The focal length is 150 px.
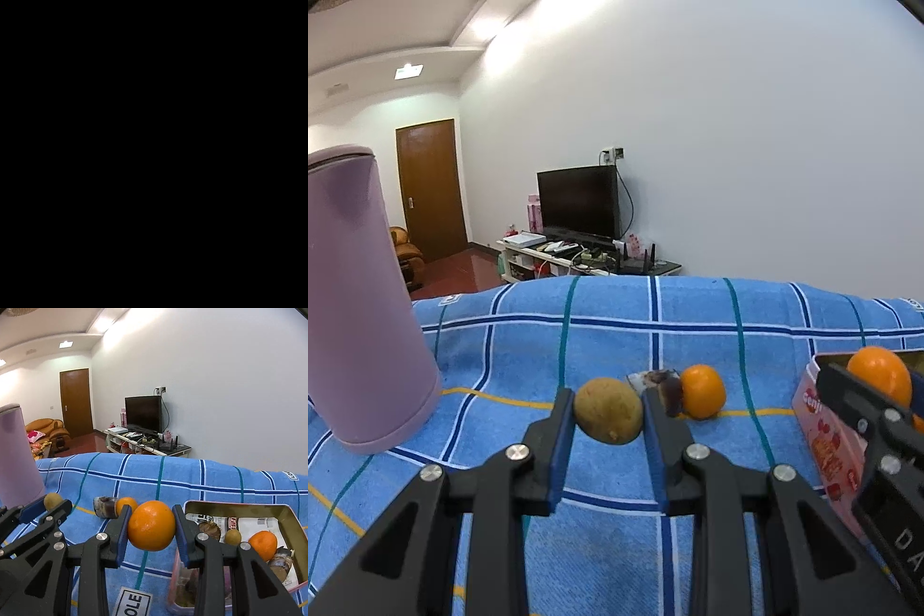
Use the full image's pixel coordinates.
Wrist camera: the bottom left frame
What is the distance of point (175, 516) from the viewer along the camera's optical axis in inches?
3.92

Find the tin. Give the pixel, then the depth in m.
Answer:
(239, 506), 0.190 m

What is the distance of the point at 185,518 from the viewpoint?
93mm

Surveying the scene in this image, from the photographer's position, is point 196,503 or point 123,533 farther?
point 196,503

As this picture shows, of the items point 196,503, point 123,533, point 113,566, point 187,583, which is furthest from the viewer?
point 196,503

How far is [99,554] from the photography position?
59mm

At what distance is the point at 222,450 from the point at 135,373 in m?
1.690

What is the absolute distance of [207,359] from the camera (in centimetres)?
106.6

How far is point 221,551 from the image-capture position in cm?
5.9

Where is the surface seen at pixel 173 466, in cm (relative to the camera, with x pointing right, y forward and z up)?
(3.8, 27.5, -0.9)

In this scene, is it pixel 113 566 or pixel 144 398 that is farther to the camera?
pixel 144 398

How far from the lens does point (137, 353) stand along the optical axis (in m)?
1.772

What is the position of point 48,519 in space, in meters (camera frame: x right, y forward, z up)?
(-0.097, 0.099, -0.051)

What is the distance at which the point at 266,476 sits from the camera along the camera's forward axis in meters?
0.235

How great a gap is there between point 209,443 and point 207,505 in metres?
1.277

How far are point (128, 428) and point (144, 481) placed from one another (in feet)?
6.627

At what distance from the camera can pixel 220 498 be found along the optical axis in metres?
0.230

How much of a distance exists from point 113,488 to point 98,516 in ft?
0.213
